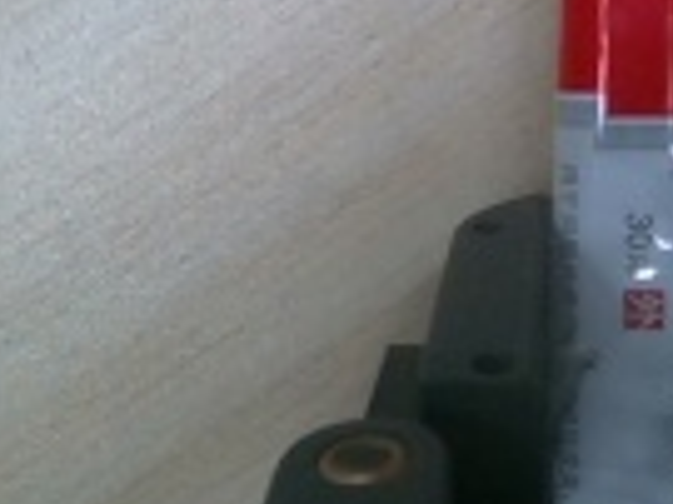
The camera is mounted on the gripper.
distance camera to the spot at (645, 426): 9 centimetres
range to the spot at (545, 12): 11 centimetres
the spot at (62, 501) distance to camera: 12 centimetres
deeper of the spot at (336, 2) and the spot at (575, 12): the spot at (336, 2)
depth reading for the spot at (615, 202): 9 centimetres
